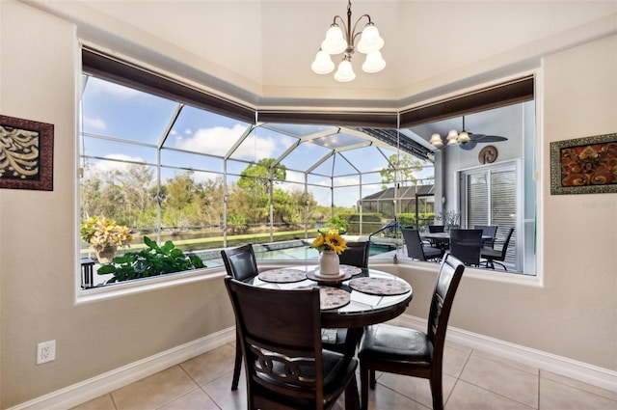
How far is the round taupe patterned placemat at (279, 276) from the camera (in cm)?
206.8
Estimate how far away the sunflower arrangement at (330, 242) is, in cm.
193.6
